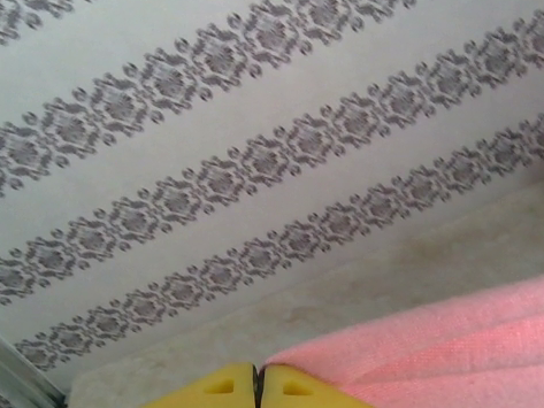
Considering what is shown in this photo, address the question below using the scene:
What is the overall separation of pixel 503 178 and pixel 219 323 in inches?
17.73

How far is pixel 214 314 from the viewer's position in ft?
2.166

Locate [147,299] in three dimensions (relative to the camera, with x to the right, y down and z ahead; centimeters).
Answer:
(-17.4, 13.4, 62.3)

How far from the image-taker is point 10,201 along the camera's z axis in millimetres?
513

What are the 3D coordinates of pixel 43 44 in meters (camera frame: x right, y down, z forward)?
(-0.225, -0.157, 0.441)

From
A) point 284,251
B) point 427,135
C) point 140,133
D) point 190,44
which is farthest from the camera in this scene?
point 284,251

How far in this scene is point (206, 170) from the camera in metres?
0.545

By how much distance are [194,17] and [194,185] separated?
0.190 metres

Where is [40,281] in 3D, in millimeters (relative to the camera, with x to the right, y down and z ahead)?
(-302, 101, 574)

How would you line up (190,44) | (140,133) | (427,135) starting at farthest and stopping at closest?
(427,135) → (140,133) → (190,44)

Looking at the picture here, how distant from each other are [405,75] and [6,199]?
0.484 meters

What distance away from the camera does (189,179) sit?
54.7cm

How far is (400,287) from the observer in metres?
0.588

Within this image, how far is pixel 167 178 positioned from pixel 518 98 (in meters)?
0.447

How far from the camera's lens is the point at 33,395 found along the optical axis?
635mm

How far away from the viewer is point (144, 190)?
54.1 centimetres

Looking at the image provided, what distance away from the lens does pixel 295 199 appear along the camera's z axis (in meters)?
0.590

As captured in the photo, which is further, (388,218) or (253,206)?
(388,218)

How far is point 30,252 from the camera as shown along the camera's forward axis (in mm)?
549

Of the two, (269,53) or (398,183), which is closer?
(269,53)

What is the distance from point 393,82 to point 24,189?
0.444m

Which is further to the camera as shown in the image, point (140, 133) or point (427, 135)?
point (427, 135)
